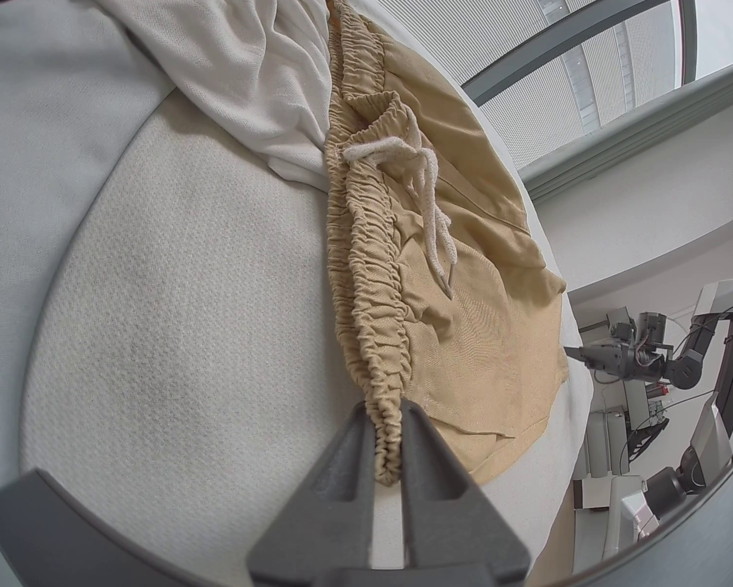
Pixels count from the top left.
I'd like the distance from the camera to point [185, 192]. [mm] Around 76 mm.
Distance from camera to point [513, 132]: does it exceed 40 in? Yes.
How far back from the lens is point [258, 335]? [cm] Around 8.4 cm.
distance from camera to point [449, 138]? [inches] Around 6.1 in.
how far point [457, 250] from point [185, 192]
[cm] Around 16.5 cm.
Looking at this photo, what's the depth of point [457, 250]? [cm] Around 17.6 cm.
